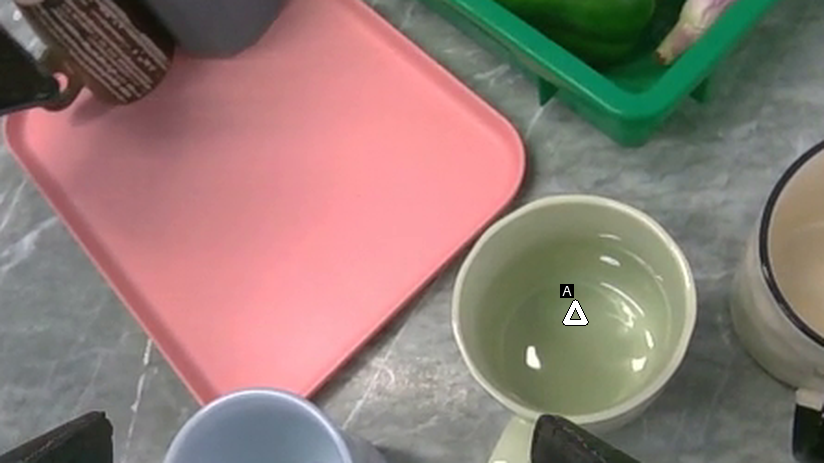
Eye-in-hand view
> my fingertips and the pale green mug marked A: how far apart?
23.2cm.
